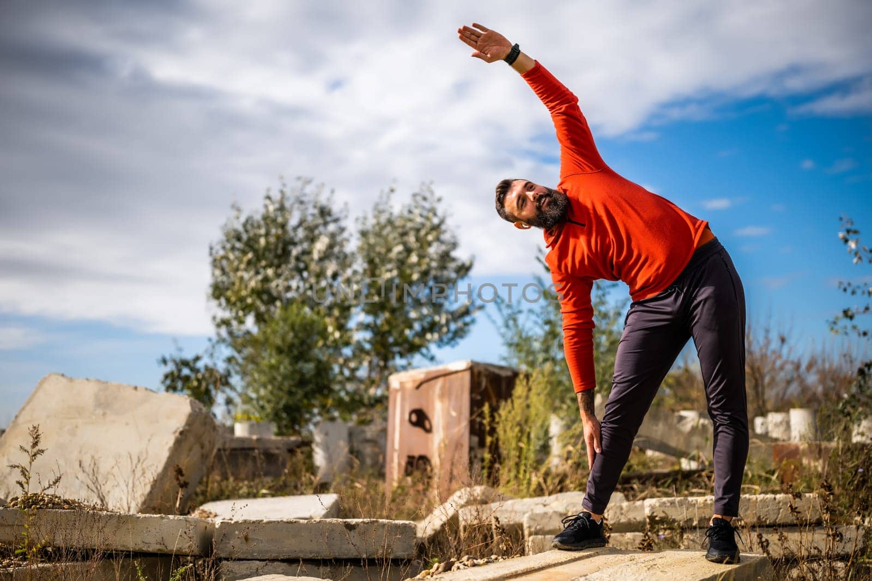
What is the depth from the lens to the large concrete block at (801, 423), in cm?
728.5
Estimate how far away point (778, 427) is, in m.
7.88
